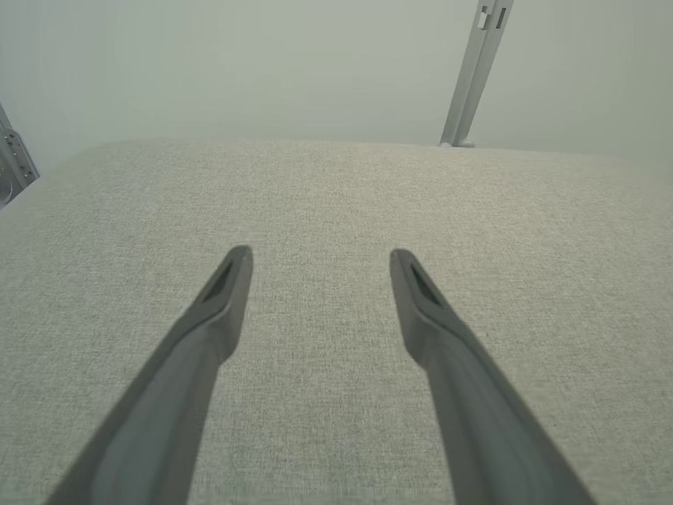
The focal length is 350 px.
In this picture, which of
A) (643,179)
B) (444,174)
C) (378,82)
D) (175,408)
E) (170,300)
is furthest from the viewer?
(378,82)

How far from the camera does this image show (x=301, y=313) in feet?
0.750

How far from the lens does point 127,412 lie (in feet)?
0.189

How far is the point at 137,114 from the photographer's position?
65.9cm

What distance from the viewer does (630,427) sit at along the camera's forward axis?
19.9 cm

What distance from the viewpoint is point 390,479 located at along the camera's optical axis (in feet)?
0.564

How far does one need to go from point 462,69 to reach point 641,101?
1.297ft

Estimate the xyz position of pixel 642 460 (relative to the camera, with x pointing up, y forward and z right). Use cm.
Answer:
(-11.0, 18.9, 16.1)

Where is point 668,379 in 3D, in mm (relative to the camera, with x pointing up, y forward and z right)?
(-78, 220, 203)

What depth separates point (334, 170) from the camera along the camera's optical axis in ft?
1.208

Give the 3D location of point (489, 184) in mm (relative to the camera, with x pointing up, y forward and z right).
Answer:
(72, 370, 158)

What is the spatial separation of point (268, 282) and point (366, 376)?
0.092 m

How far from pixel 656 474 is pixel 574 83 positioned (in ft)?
2.437

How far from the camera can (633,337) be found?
238mm

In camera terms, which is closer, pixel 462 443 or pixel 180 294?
pixel 462 443

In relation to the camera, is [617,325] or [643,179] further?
[643,179]

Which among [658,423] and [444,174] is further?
[444,174]

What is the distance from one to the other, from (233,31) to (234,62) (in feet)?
0.171

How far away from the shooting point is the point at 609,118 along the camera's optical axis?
2.446ft

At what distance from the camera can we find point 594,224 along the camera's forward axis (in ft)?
1.075

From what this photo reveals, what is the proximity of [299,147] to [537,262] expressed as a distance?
27.6 centimetres

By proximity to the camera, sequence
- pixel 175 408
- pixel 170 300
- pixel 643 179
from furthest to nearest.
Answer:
pixel 643 179 → pixel 170 300 → pixel 175 408

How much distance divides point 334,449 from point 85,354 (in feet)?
0.512
